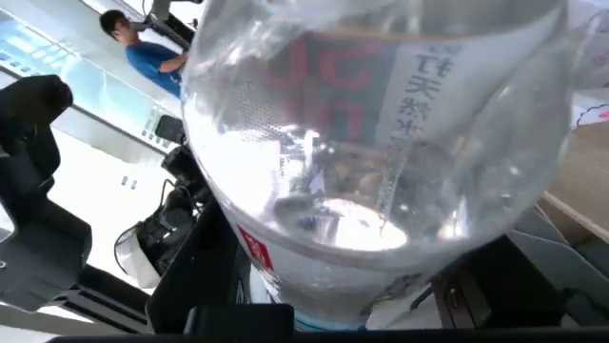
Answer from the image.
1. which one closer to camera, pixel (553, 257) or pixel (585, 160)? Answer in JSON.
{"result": "pixel (585, 160)"}
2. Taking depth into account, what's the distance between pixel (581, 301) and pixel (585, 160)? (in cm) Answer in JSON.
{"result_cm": 72.2}
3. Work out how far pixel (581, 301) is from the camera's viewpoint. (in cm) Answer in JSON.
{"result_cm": 87.9}
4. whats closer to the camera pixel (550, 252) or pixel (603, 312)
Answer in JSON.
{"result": "pixel (603, 312)"}
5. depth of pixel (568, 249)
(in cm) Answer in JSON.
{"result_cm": 96.0}
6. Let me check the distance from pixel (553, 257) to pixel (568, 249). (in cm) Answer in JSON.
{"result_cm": 5.0}
